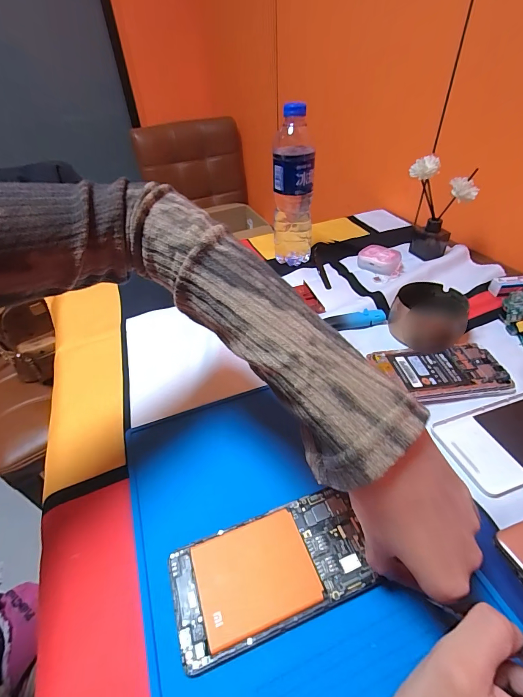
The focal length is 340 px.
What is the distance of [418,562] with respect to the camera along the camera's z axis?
17.5 centimetres

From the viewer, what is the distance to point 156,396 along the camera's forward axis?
516 mm

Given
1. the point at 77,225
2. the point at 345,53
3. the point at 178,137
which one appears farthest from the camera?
the point at 178,137

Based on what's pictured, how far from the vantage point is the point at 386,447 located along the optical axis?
159 millimetres

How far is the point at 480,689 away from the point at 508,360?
0.342 meters

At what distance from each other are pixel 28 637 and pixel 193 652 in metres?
0.274

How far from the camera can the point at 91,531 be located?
276 mm

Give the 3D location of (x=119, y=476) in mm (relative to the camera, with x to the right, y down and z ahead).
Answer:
(-132, 119, 312)

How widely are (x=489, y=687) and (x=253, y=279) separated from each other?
8.81 inches

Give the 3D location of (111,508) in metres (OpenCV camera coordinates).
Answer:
(-0.130, 0.139, 0.290)

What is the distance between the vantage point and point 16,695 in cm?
30.7

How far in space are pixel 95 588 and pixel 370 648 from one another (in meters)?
0.197

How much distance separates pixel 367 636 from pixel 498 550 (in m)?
0.118

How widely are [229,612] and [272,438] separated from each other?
0.460ft

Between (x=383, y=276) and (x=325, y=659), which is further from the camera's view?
(x=383, y=276)

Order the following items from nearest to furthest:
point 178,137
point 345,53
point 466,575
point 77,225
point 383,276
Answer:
point 466,575 < point 77,225 < point 383,276 < point 345,53 < point 178,137

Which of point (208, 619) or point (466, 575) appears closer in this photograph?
point (466, 575)

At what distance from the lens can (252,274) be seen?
206 mm

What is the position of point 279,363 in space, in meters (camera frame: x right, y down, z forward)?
(0.010, 0.008, 0.183)

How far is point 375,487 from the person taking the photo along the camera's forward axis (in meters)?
0.170

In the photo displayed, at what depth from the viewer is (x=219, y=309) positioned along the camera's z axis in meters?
0.206

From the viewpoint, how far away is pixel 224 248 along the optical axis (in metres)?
0.216

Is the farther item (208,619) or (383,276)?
(383,276)
